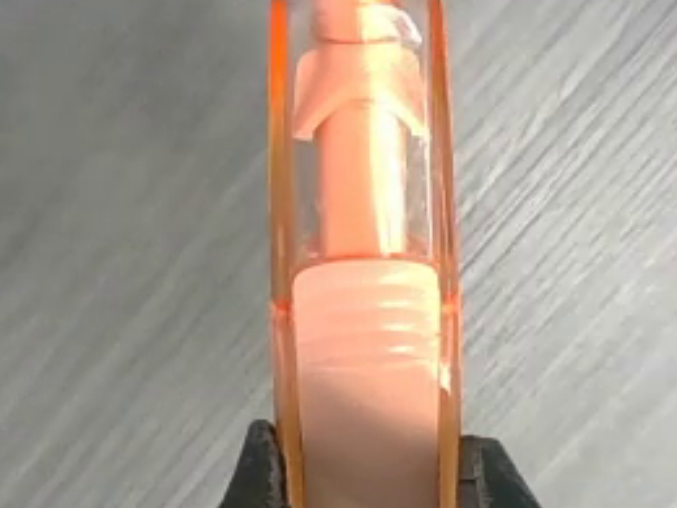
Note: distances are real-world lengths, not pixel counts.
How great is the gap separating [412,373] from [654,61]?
0.101m

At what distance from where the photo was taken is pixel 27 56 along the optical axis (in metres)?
0.198

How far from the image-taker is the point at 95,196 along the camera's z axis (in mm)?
205

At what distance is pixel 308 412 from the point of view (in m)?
0.133

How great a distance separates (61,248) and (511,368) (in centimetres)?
9.5

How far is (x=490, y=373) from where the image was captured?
0.707 ft

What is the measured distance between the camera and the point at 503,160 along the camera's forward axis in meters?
0.203

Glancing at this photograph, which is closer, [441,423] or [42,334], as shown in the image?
[441,423]

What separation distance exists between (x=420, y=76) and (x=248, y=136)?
8.2cm

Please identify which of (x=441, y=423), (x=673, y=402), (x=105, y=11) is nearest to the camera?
(x=441, y=423)

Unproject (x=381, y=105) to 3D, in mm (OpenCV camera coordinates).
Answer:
(5, -17, 123)

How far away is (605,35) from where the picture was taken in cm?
19.7

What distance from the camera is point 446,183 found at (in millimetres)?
129

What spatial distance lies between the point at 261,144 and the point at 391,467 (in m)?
0.087

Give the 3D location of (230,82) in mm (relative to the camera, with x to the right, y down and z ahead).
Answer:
(-20, -33, 200)

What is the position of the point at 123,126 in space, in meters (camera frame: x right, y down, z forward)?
(-0.041, -0.024, 0.202)

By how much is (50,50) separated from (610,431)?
138mm

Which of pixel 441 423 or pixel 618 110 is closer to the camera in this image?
pixel 441 423

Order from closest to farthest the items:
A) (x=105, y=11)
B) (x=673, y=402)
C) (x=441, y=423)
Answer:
(x=441, y=423) < (x=105, y=11) < (x=673, y=402)

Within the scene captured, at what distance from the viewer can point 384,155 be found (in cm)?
12.4

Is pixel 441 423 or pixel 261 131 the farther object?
pixel 261 131

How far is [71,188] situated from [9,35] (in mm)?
30

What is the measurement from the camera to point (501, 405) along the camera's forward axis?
0.217 m
